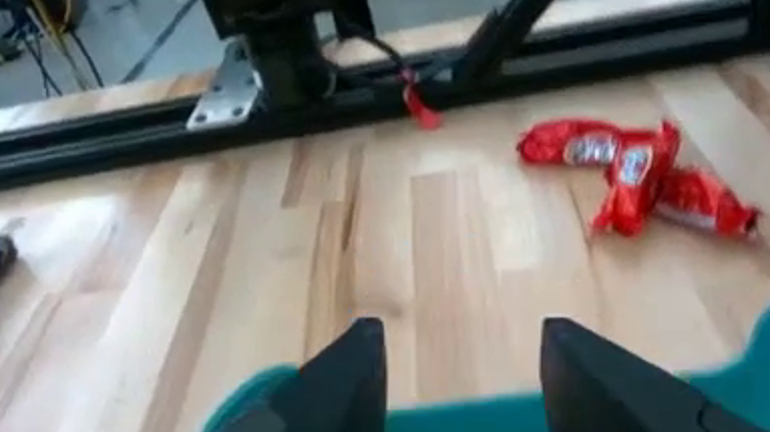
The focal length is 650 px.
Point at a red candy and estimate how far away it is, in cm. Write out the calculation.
Position in the image: (648, 147)
Endpoints: (608, 169), (660, 185)
Apparent size = √((660 − 608)² + (185 − 169)²) = 54 px
Real size ≈ 2.8 cm
Distance from the camera = focal length × real size / apparent size = 650 × 2.8 / 54 = 33.7 cm
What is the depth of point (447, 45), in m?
0.559
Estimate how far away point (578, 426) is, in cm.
8.8
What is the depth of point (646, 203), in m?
0.339
